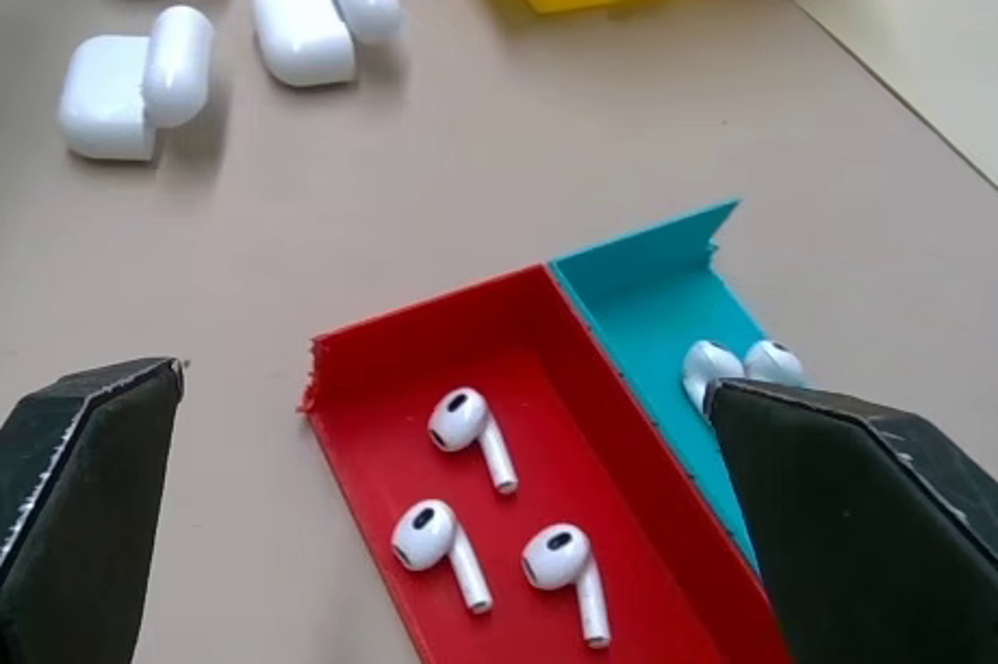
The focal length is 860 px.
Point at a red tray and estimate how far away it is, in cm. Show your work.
Position in the image: (695, 652)
Endpoints: (410, 631), (695, 489)
Apparent size = √((695 - 410)² + (631 - 489)²) = 318 px
Real size ≈ 7.5 cm
Depth = focal length × real size / apparent size = 860 × 7.5 / 318 = 20.3 cm
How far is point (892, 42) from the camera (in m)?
0.357
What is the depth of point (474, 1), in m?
0.348
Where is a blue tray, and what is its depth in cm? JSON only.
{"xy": [647, 289], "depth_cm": 26.5}
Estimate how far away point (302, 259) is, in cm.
26.5
